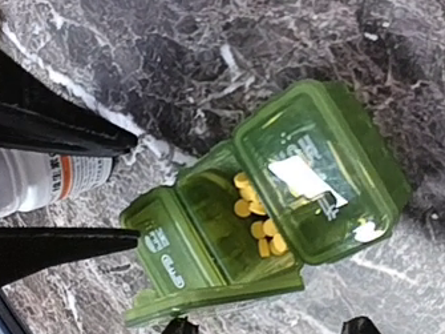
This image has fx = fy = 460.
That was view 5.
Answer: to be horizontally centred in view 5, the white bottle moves right.
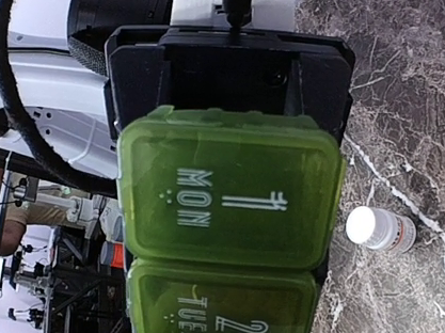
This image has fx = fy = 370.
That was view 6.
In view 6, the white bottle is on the right.
